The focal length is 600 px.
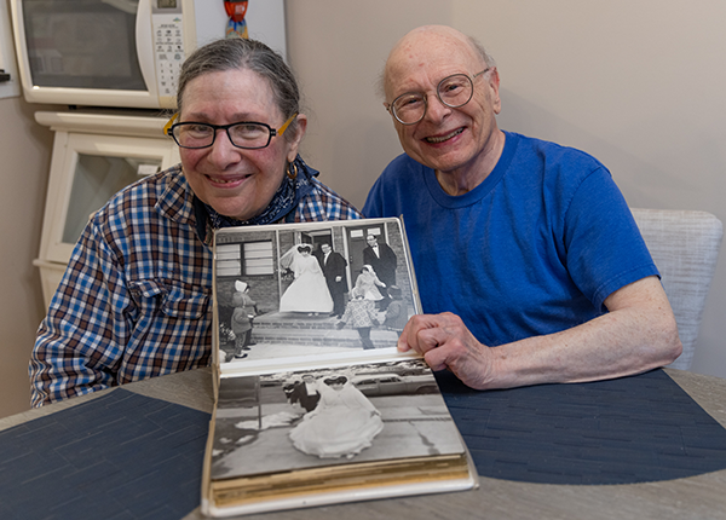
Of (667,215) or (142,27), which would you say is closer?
(667,215)

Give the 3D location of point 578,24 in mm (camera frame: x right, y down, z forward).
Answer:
(530, -577, 1479)

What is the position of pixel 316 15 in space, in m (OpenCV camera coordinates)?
(-0.15, -0.77, 1.90)

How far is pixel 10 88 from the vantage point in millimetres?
1964

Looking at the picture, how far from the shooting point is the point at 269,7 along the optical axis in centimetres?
186

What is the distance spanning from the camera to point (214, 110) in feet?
3.08

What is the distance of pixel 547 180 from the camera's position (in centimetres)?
109

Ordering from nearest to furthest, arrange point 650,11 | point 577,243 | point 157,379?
point 157,379
point 577,243
point 650,11

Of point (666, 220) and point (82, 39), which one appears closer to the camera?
point (666, 220)

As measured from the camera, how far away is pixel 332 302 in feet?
2.77

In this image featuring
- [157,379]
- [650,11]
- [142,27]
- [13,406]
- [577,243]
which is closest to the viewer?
[157,379]

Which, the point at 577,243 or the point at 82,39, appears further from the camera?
the point at 82,39

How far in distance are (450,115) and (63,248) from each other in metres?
1.47

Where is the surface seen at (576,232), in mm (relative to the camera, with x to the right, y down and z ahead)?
(366, -47, 1032)

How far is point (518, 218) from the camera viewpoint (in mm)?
1109

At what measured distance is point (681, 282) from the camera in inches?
47.5

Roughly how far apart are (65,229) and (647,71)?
1.79 metres

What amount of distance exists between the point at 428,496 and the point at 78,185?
5.92 feet

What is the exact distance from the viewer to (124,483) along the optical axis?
624 mm

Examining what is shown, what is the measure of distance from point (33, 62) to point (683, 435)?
202cm

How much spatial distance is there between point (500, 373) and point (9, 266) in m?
1.86

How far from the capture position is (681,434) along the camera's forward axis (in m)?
0.69

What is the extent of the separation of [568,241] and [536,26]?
0.73 m
